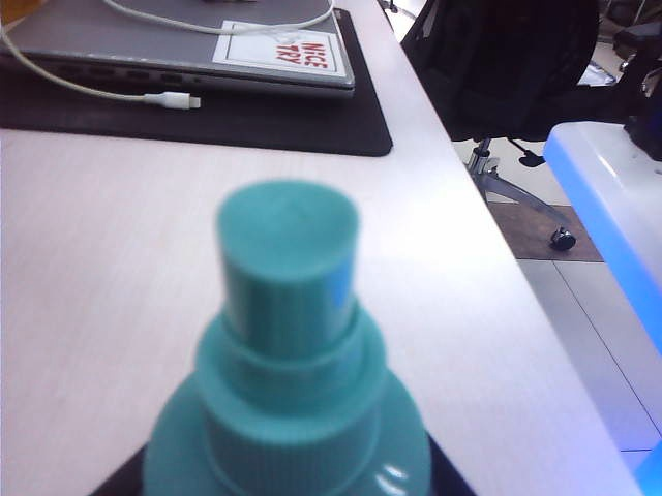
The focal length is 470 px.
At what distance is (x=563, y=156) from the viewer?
0.33 m

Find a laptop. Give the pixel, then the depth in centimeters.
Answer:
[187,42], 31.4 centimeters

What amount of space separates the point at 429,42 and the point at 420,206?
2.600ft

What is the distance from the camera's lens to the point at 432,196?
0.843 feet

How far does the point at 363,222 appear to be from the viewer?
23.3 cm

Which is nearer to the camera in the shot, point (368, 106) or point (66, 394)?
point (66, 394)

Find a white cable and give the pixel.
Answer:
[125,95]

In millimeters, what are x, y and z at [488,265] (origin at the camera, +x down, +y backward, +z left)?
(7, -220, -70)

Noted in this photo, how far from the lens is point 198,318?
0.18 meters

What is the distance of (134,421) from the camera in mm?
144

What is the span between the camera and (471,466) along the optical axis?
0.481 ft

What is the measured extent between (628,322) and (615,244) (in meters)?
1.00

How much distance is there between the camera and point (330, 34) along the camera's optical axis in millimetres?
363

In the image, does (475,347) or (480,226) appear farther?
(480,226)

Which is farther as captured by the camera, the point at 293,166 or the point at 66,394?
the point at 293,166

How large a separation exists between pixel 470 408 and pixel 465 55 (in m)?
0.86

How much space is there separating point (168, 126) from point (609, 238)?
260 mm

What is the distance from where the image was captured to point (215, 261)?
0.654 ft

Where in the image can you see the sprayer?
(288, 362)

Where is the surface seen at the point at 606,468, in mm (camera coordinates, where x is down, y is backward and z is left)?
(71, -152, -86)
